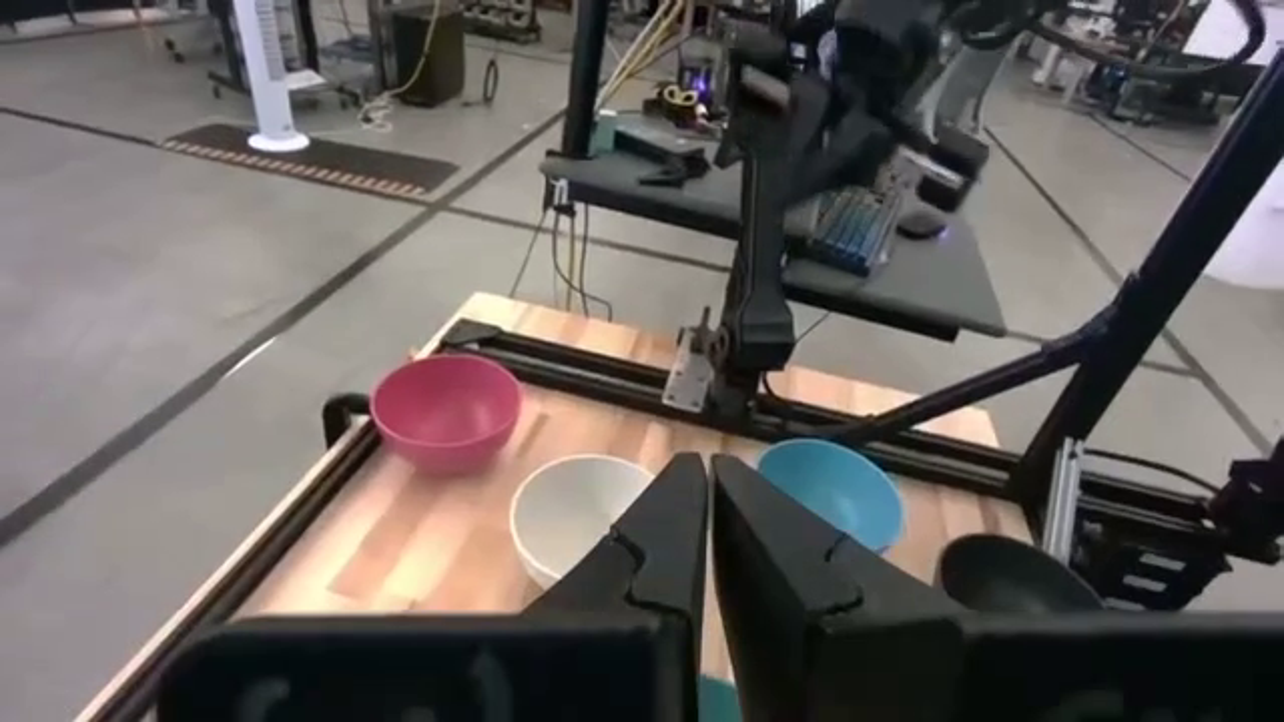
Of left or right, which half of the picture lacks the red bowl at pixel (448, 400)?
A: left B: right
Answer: B: right
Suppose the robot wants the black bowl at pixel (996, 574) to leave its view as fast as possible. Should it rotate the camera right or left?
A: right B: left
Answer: B: left
